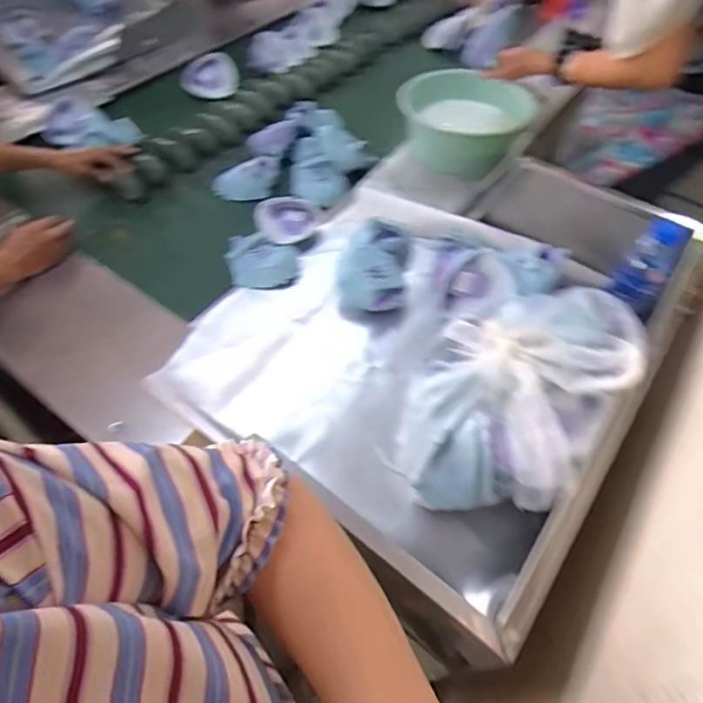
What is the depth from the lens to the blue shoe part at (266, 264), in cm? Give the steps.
Opposite edges: (224, 259), (298, 259)
Physical span parallel to the image plane ≈ 14.4 cm
Span in the image = 298 - 224 = 74 px
Focal length ≈ 490 px
Depth = focal length · physical span / span in the image = 490 · 14.4 / 74 = 95.4 cm
